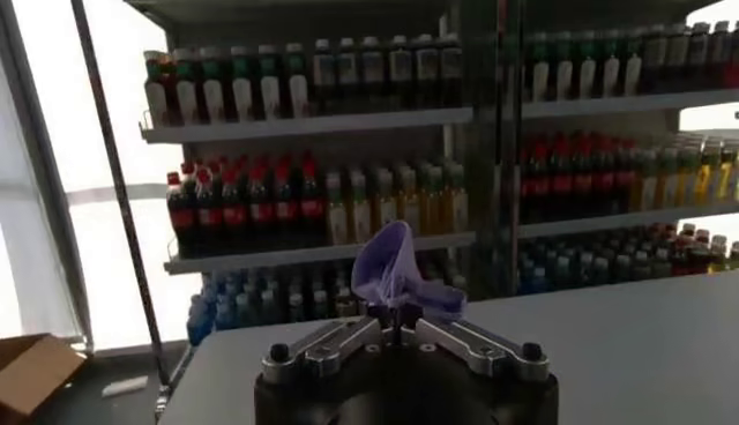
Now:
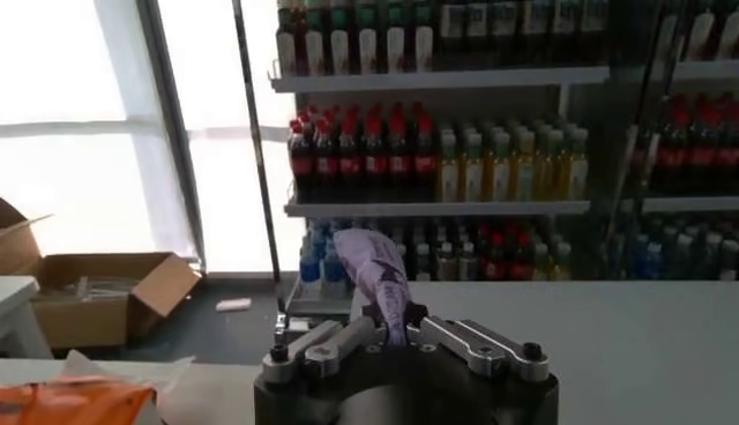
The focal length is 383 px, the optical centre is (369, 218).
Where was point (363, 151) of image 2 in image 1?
[246, 199]
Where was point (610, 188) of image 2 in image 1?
[489, 218]
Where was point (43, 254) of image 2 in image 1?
out of view
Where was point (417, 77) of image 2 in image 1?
[297, 123]
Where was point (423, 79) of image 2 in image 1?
[303, 124]
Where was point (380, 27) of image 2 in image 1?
[253, 76]
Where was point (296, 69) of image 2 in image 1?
[168, 119]
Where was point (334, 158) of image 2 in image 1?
[216, 209]
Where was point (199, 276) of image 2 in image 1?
[83, 358]
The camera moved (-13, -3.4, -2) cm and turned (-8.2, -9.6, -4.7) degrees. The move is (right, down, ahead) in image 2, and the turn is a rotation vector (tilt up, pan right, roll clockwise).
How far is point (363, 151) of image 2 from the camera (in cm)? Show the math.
Match in image 1: (246, 199)
Lens distortion: small
With the camera's turn undone = (246, 199) rotated by (8.2, 9.6, 4.7) degrees = (316, 138)
Disparity in x = 316 - 363 = -47 px
Pixels from centre = 316 - 369 = -53 px
Depth = (focal length × move right - pixels from centre × move ahead) / disparity = (383 × (-13) - (-53) × (-2)) / (-47) = (-4979 - 106) / (-47) = -5085 / (-47) = 108.2 cm
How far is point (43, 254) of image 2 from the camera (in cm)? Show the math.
Match in image 1: out of view, so can't triangulate
Estimated depth ≈ 194.2 cm
